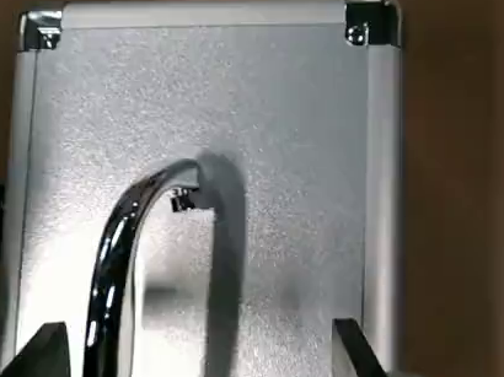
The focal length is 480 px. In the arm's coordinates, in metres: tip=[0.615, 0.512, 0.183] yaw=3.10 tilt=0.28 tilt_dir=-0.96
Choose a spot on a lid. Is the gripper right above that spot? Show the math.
Lid: at (205, 209)
Where the gripper would land: (215, 315)
Offset right in the image: about -0.004 m
Offset up in the image: about 0.038 m
Image right, in the arm's axes = (cos(yaw), sin(yaw)) = (cos(3.10), sin(3.10)) = (-0.999, 0.042)
Image up, in the arm's axes = (-sin(yaw), cos(yaw)) = (-0.042, -0.999)
Move = offset right * image right + offset up * image up = -0.004 * (-0.999, 0.042) + 0.038 * (-0.042, -0.999) = (0.002, -0.038) m
New position = tip + move = (0.615, 0.512) + (0.002, -0.038) = (0.617, 0.474) m
Distance to move = sqrt(0.002^2 + (-0.038)^2) = 0.038 m
Lined up (within 0.02 m)? 0.038 >= 0.02, so no
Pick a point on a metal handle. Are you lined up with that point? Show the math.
Metal handle: at (118, 294)
Where the gripper would land: (215, 315)
Offset right in the image: about -0.019 m
Offset up in the image: about 0.014 m
Image right, in the arm's axes = (cos(yaw), sin(yaw)) = (cos(3.10), sin(3.10)) = (-0.999, 0.042)
Image up, in the arm's axes = (-sin(yaw), cos(yaw)) = (-0.042, -0.999)
Move = offset right * image right + offset up * image up = -0.019 * (-0.999, 0.042) + 0.014 * (-0.042, -0.999) = (0.018, -0.015) m
New position = tip + move = (0.615, 0.512) + (0.018, -0.015) = (0.633, 0.497) m
Distance to move = sqrt(0.018^2 + (-0.015)^2) = 0.023 m
Lined up (within 0.02 m)? 0.023 >= 0.02, so no
